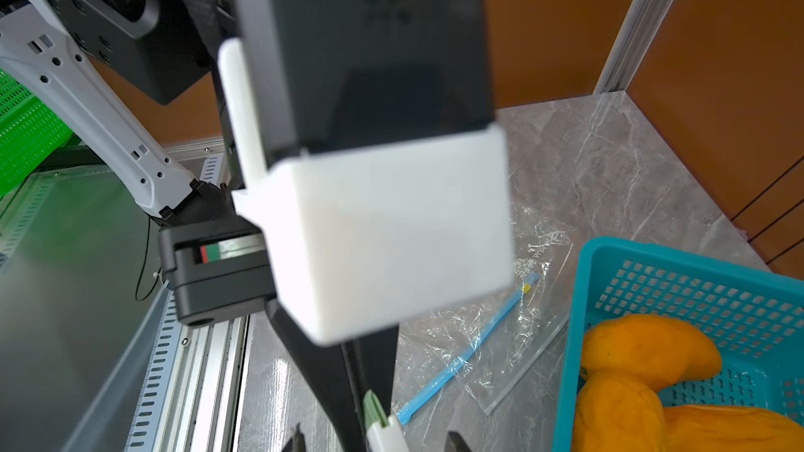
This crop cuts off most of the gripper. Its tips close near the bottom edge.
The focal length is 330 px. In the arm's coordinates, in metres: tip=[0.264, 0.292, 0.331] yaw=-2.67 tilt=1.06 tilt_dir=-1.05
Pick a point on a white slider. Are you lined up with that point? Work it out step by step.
White slider: at (389, 445)
Going straight down, the gripper lands at: (377, 451)
Error right in the image ≈ 0.003 m
Error up in the image ≈ 0.002 m
Image right, in the arm's axes = (cos(yaw), sin(yaw)) = (cos(-2.67), sin(-2.67)) = (-0.891, -0.454)
Image up, in the arm's axes = (-sin(yaw), cos(yaw)) = (0.454, -0.891)
Move = error right × image right + error up × image up = 0.003 × (-0.891, -0.454) + 0.002 × (0.454, -0.891) = (-0.002, -0.003) m
Target = tip + move = (0.264, 0.292) + (-0.002, -0.003) = (0.262, 0.289) m
Distance to move = √((-0.002)² + (-0.003)²) = 0.004 m
Lined up (within 0.02 m)? 0.004 < 0.02, so yes
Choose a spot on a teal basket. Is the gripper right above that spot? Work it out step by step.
Teal basket: at (573, 382)
Going straight down, the gripper lands at: (377, 451)
Error right in the image ≈ 0.157 m
Error up in the image ≈ 0.072 m
Image right, in the arm's axes = (cos(yaw), sin(yaw)) = (cos(-2.67), sin(-2.67)) = (-0.891, -0.454)
Image up, in the arm's axes = (-sin(yaw), cos(yaw)) = (0.454, -0.891)
Move = error right × image right + error up × image up = 0.157 × (-0.891, -0.454) + 0.072 × (0.454, -0.891) = (-0.107, -0.135) m
Target = tip + move = (0.264, 0.292) + (-0.107, -0.135) = (0.157, 0.157) m
Distance to move = √((-0.107)² + (-0.135)²) = 0.172 m
Lined up (within 0.02 m)? 0.172 ≥ 0.02, so no
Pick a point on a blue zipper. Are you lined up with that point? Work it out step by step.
Blue zipper: at (467, 354)
Going straight down, the gripper lands at: (377, 451)
Error right in the image ≈ 0.089 m
Error up in the image ≈ 0.135 m
Image right, in the arm's axes = (cos(yaw), sin(yaw)) = (cos(-2.67), sin(-2.67)) = (-0.891, -0.454)
Image up, in the arm's axes = (-sin(yaw), cos(yaw)) = (0.454, -0.891)
Move = error right × image right + error up × image up = 0.089 × (-0.891, -0.454) + 0.135 × (0.454, -0.891) = (-0.018, -0.161) m
Target = tip + move = (0.264, 0.292) + (-0.018, -0.161) = (0.246, 0.131) m
Distance to move = √((-0.018)² + (-0.161)²) = 0.162 m
Lined up (within 0.02 m)? 0.162 ≥ 0.02, so no
